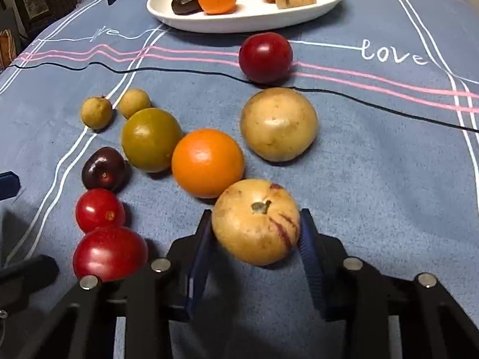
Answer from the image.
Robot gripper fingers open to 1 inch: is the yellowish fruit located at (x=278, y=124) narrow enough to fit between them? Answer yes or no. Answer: No
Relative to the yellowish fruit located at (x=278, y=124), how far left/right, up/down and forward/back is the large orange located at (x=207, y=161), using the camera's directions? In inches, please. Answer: 1.4 inches to the left; 0.8 inches down; 0.6 inches back
